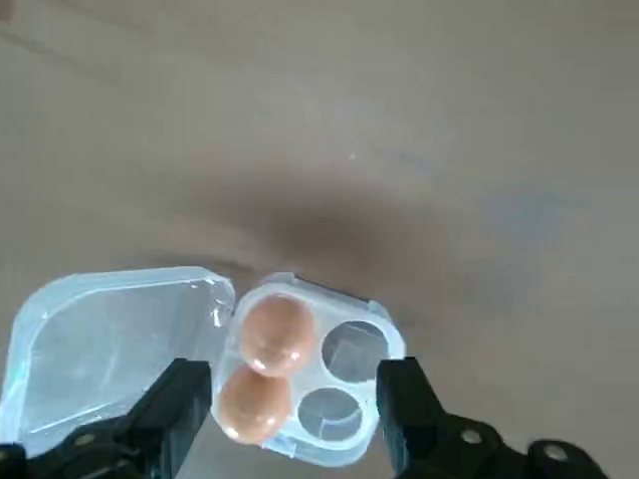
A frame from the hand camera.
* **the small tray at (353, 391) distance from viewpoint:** 23.4cm
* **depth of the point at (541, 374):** 25.9cm
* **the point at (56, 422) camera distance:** 17.9cm
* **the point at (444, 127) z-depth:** 23.3cm
